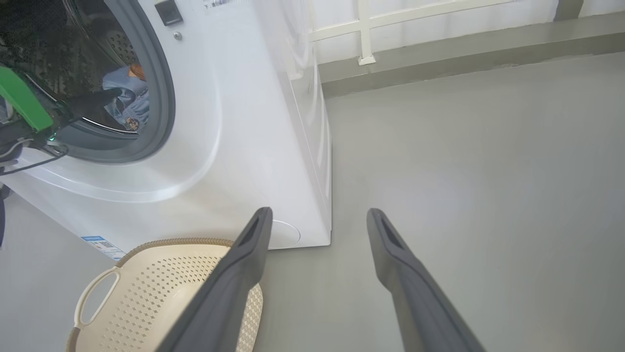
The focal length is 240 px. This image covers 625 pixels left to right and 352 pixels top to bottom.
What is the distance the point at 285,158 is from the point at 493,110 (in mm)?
751

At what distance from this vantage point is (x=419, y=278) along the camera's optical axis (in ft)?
0.23

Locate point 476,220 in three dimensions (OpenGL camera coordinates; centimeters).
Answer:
(34.6, -5.4, -49.7)

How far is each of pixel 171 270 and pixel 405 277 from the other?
57.9 cm

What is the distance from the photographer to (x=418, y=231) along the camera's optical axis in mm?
513

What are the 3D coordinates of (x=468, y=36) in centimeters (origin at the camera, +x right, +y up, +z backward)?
(68.8, 69.7, -102.1)

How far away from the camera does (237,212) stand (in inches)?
17.48

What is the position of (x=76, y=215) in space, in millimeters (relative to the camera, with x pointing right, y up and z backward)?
(-495, -44, -484)

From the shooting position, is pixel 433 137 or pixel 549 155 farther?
pixel 433 137

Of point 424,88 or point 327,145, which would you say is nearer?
point 327,145

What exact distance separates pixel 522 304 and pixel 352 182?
1.407 ft

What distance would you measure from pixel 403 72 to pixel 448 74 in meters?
0.18

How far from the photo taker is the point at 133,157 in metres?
0.39

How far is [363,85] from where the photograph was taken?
1.01 meters

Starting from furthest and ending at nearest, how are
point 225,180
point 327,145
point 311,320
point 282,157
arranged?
point 327,145 > point 311,320 > point 225,180 > point 282,157

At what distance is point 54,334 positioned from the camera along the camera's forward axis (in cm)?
54.0

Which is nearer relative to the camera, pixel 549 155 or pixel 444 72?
pixel 549 155

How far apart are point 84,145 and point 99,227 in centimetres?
21.4

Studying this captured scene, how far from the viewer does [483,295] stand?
0.40 m

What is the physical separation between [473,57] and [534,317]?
943 mm

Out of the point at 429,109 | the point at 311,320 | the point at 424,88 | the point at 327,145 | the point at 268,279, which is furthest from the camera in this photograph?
the point at 424,88

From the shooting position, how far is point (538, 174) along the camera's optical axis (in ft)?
1.75

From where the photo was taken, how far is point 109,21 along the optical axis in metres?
0.56
